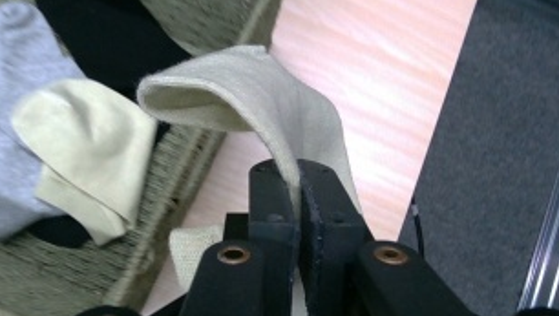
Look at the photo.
Is it more than 60 cm from the camera to the spot at (105, 267)?
no
Could you estimate how far the spot at (95, 260) is from the camera? A rough figure will do.
Looks like 29 cm.
What's the camera's distance to the spot at (490, 172)? A rough figure will do.
It's 104 cm away.
does the spot at (324, 207) sit further than 17 cm away from the lens
no
Estimate the true distance between the spot at (185, 218) and the spot at (441, 183). A rough figure will do.
Best guess: 85 cm.
Guess how far the spot at (441, 183) is from the lens. A rough figure will do.
Roughly 101 cm from the viewpoint.
Determine the distance from the spot at (324, 207) to the spot at (95, 260). A rough figure will do.
About 27 cm apart.
Tell me the distance between the spot at (46, 192) and the spot at (490, 172). A rough figure will do.
About 104 cm, straight-line.
